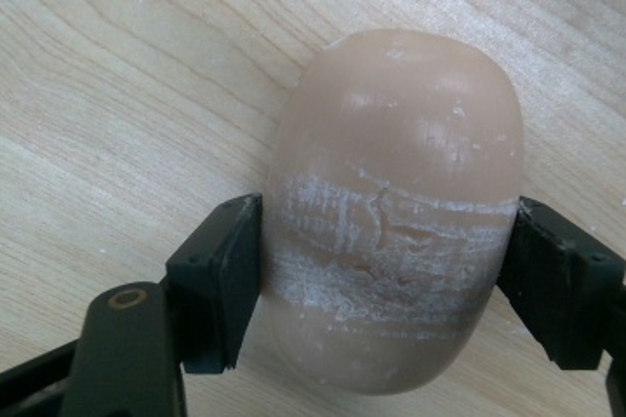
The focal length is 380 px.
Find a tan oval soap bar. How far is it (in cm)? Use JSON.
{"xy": [392, 193], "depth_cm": 7.0}
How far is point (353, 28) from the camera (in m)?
0.091
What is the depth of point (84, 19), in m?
0.091
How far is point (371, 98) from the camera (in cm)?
6.8
